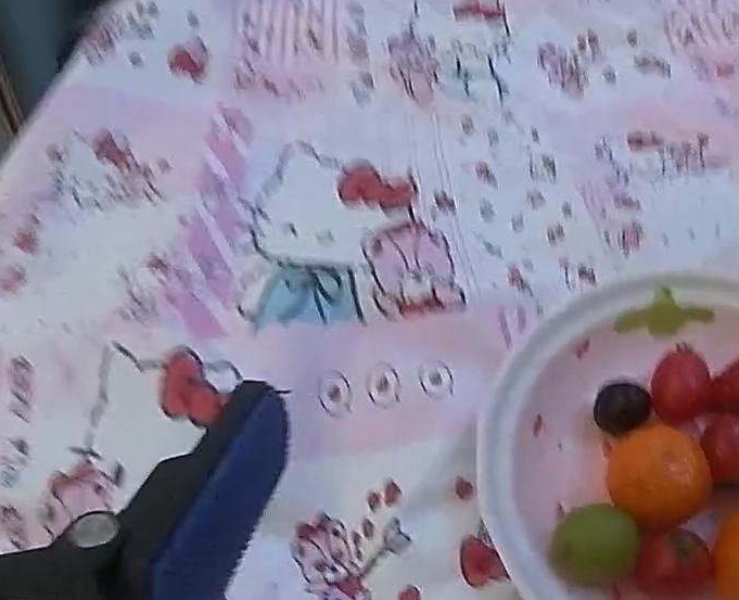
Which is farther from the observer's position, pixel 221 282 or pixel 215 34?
pixel 215 34

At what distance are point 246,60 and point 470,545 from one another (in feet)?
1.08

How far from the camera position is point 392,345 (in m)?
0.30

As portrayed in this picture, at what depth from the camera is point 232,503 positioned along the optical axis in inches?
3.78

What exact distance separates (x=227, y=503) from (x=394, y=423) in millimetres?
192

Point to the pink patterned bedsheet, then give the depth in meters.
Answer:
[515,61], 0.437 meters

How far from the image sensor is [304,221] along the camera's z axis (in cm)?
35.6

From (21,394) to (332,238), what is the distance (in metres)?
0.18

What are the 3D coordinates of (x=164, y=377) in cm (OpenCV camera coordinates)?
(-9.1, 3.5, 28.5)

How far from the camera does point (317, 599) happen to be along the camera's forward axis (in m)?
0.25

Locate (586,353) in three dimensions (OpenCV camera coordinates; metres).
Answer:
(0.098, 0.026, 0.295)

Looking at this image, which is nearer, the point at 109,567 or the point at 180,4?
the point at 109,567

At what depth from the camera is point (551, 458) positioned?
27.3cm

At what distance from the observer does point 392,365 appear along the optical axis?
11.63 inches

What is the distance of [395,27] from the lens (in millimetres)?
466

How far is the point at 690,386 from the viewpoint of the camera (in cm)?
26.5

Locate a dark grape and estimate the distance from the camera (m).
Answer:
(621, 408), 0.266 m

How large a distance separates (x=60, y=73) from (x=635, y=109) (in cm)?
42.6

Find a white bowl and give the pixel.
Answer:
(515, 495)
